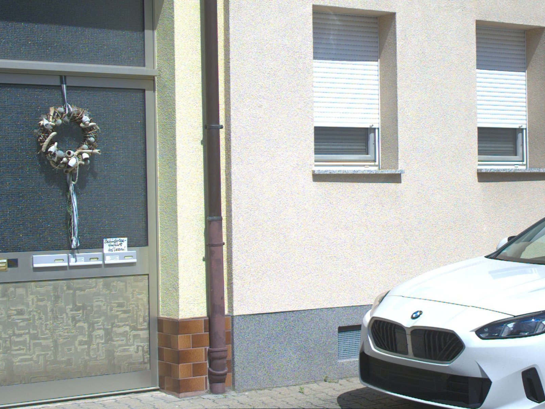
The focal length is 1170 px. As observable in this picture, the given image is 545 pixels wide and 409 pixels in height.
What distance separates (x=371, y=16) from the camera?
9.31 m

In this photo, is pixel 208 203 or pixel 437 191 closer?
pixel 208 203

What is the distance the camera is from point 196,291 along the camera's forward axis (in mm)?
8470

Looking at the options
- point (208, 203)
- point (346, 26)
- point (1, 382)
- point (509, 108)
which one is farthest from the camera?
point (509, 108)

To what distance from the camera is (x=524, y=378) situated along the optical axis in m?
6.76

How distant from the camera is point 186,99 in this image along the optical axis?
845cm

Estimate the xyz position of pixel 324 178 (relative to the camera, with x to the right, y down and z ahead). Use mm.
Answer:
(401, -196, 8950)

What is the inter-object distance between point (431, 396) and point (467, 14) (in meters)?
3.87

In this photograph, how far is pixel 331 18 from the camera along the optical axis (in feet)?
30.8

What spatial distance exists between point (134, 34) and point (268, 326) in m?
2.46

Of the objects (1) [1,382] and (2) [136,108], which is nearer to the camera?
(1) [1,382]

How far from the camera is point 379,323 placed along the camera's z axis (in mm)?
7699

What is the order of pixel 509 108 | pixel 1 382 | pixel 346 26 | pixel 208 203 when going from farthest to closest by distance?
pixel 509 108 → pixel 346 26 → pixel 208 203 → pixel 1 382

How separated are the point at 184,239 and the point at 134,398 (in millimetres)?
1212

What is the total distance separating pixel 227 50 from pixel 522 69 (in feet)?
10.5

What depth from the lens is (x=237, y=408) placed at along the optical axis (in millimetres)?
8207

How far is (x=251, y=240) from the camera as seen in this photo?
8614 mm

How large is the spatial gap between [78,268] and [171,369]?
1026 mm

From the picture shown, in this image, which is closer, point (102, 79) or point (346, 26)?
point (102, 79)

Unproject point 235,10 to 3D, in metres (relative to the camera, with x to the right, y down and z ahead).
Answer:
(-0.27, -1.42, 8.58)

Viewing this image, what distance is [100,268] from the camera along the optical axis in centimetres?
837

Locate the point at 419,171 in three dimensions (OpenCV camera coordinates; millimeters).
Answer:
(1200, -266, 9517)

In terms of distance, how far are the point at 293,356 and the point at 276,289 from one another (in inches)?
20.7
